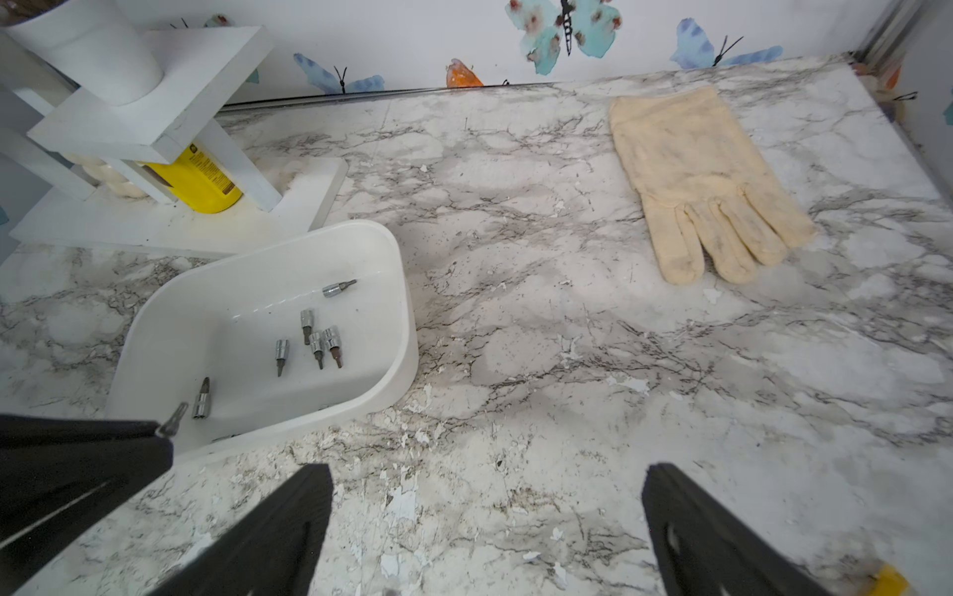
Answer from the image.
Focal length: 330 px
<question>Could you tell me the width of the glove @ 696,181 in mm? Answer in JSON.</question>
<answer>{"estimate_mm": 132}</answer>
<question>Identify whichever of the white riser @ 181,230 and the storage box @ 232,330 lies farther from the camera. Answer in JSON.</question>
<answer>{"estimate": "white riser"}</answer>
